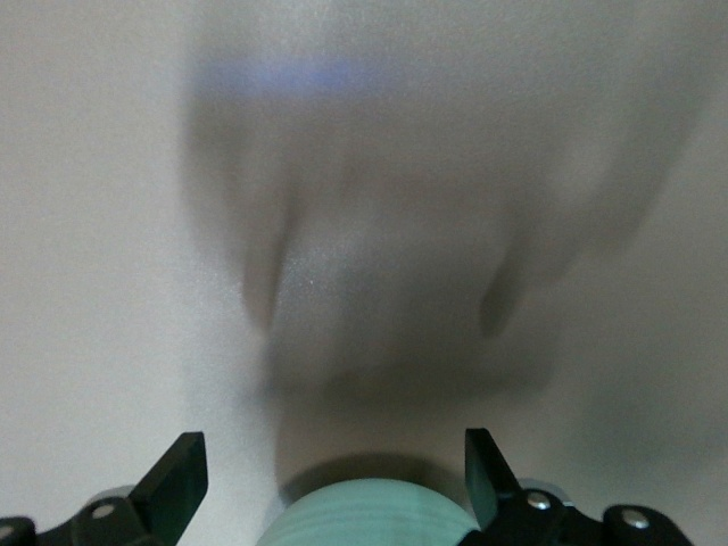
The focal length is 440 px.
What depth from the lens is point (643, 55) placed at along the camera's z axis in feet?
0.41

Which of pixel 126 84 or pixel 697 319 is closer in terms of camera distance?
pixel 126 84

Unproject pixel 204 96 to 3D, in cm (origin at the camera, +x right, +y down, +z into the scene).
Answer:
(-5.0, -5.4, 13.3)

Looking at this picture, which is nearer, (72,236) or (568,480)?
(72,236)

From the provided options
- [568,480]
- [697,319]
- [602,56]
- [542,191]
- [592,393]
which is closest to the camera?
[602,56]

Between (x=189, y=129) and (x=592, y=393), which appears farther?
(x=592, y=393)

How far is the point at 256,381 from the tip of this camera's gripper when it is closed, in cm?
4.8

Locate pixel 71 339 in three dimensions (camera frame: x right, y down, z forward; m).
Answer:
(-0.122, 0.027, 0.180)

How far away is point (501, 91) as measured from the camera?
13.2cm

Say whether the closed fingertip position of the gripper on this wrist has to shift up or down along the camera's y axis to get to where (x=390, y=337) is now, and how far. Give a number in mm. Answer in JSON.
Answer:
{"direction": "up", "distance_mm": 35}

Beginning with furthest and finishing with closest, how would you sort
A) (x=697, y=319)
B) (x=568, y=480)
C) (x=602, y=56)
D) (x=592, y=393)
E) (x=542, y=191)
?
(x=568, y=480)
(x=592, y=393)
(x=697, y=319)
(x=542, y=191)
(x=602, y=56)

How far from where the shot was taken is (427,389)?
191 millimetres

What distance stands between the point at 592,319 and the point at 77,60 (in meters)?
0.20

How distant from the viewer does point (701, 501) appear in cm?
22.7

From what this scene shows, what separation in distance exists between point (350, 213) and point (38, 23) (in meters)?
0.10

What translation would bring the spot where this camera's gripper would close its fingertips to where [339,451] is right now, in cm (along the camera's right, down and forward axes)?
(-0.2, 2.5, 4.8)

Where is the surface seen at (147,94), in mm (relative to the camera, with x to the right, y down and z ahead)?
(-67, -55, 133)

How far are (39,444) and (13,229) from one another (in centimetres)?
11.8

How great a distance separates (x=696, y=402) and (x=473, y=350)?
0.350ft

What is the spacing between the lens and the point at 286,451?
21.2 cm

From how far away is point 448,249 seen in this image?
0.519ft

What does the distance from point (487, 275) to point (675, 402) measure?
0.369 feet

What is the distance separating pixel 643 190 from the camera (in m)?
0.15

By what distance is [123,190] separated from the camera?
0.15m

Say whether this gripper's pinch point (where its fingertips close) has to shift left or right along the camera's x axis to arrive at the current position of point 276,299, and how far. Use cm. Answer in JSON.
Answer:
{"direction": "left", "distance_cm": 2.4}

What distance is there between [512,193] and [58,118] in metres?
0.15

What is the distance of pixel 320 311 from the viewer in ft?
0.56
